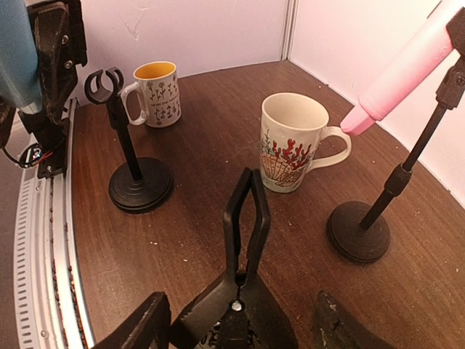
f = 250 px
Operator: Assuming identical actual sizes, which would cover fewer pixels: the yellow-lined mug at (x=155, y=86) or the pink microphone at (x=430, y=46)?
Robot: The yellow-lined mug.
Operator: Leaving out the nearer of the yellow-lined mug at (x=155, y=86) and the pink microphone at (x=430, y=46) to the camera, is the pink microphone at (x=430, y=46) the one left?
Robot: No.
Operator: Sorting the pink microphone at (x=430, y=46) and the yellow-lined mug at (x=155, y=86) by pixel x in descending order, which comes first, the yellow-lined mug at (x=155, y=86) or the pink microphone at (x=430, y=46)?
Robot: The pink microphone.
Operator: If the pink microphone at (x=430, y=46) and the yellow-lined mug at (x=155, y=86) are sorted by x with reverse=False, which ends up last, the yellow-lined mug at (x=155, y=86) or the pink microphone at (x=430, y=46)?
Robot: The pink microphone.
